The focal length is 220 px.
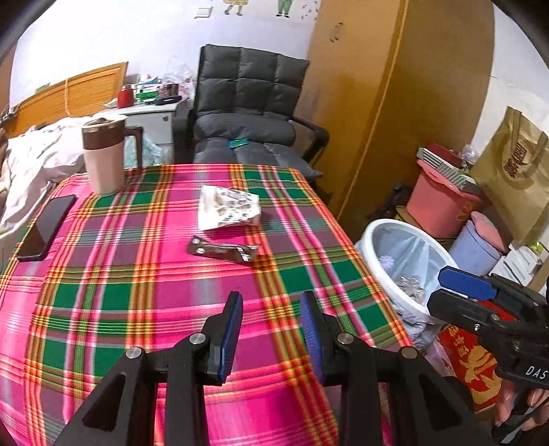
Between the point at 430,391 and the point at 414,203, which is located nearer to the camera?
the point at 430,391

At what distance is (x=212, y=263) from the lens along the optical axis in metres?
0.24

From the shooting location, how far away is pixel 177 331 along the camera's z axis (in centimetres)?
17.0

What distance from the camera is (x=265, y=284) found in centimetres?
23.7

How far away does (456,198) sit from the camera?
492 millimetres

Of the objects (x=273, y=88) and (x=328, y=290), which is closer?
(x=328, y=290)

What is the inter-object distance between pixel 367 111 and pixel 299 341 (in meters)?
0.63

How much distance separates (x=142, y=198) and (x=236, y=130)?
1.847 ft

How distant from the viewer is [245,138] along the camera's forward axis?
0.77 meters

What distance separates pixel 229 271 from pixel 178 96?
2.862 ft

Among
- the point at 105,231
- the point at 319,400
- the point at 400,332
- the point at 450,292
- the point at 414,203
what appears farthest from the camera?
the point at 414,203

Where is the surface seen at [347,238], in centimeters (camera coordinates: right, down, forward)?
(11.7, 2.4, 33.3)

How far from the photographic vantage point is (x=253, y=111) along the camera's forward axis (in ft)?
2.67

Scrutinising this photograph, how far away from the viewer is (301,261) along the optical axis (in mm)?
273

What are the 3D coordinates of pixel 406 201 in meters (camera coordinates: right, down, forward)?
(0.511, -0.094, 0.727)

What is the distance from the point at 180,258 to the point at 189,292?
0.165 feet

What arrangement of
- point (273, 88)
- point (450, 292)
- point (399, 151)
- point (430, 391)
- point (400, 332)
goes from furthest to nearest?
point (273, 88), point (399, 151), point (400, 332), point (450, 292), point (430, 391)

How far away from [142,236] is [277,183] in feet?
0.92

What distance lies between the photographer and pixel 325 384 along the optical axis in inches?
2.38

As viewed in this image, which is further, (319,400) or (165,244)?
(165,244)

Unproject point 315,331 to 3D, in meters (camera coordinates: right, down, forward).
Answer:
(0.017, 0.045, 0.081)

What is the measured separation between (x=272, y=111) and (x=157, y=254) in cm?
79.9

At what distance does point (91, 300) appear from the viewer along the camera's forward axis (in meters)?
0.16
